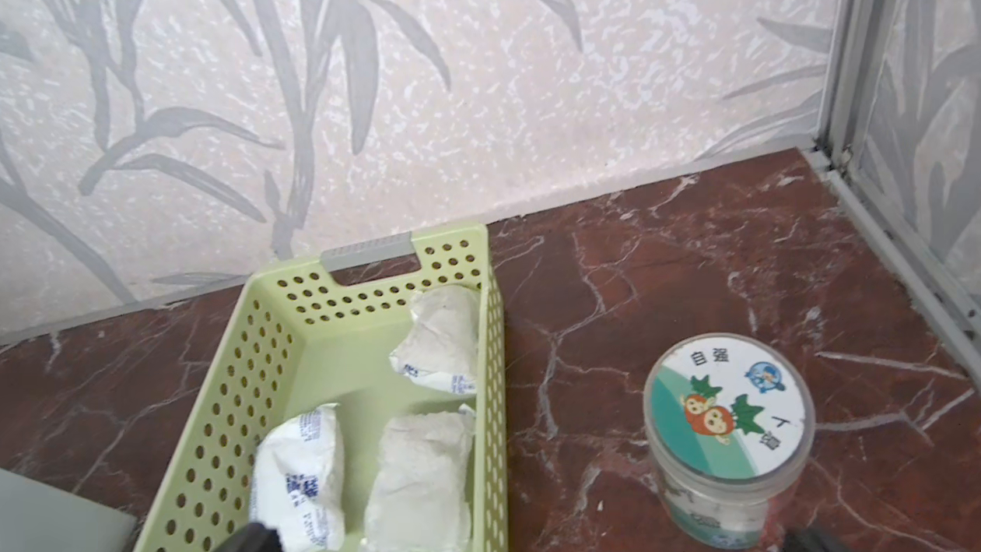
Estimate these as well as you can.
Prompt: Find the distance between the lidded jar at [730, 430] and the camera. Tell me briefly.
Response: I'd estimate 26.6 centimeters.

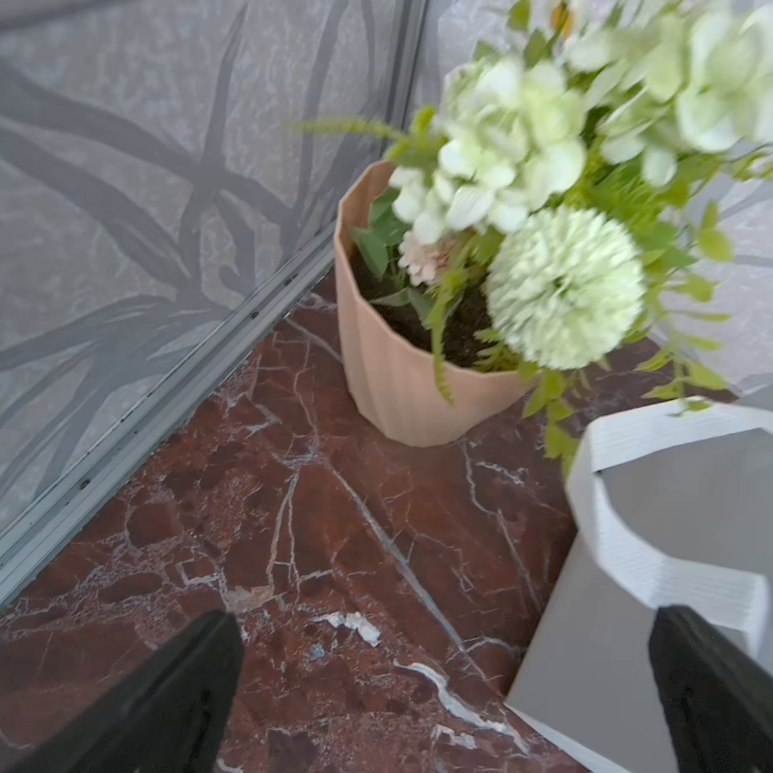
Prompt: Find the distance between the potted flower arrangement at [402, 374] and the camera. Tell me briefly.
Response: I'd estimate 29.1 centimeters.

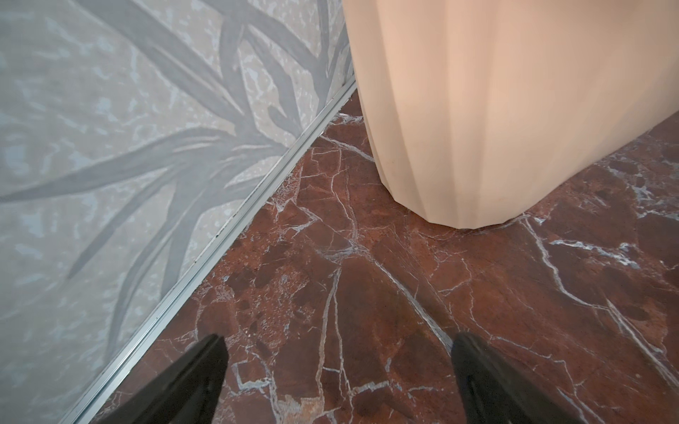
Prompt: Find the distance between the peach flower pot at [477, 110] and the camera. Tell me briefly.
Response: I'd estimate 9.8 centimeters.

